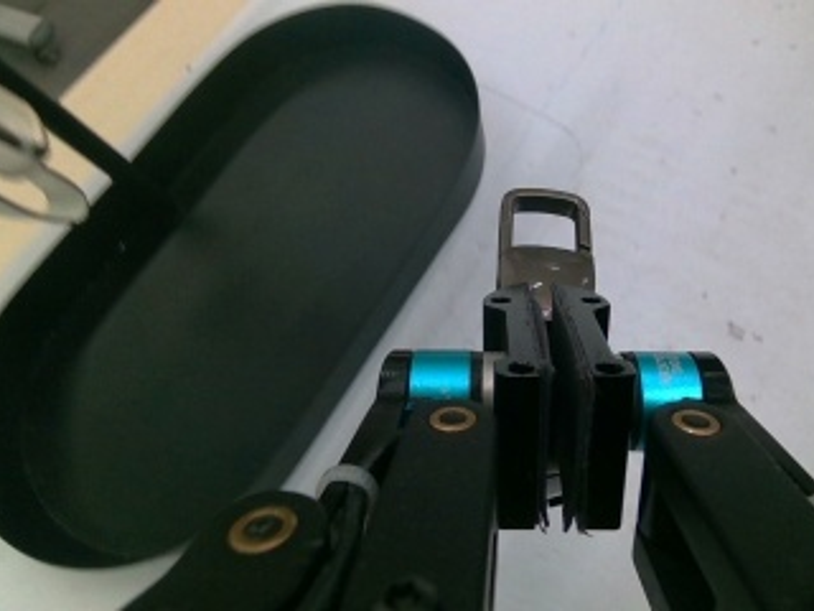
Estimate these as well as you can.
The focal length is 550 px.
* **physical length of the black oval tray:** 297 mm
